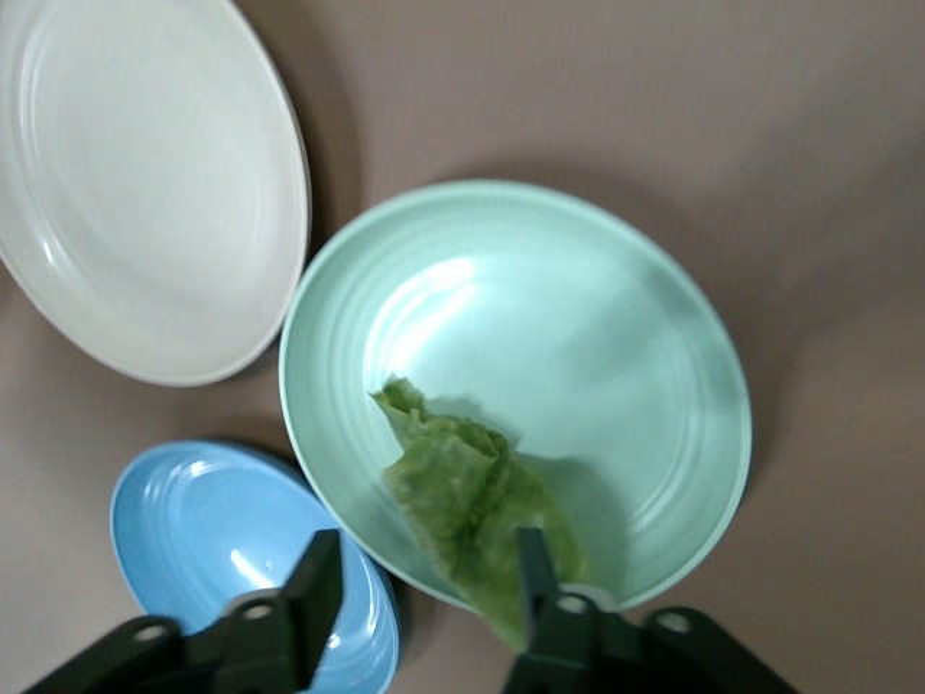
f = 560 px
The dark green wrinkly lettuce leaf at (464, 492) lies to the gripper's right.
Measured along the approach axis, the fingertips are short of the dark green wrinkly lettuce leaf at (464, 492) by 3.1 in.
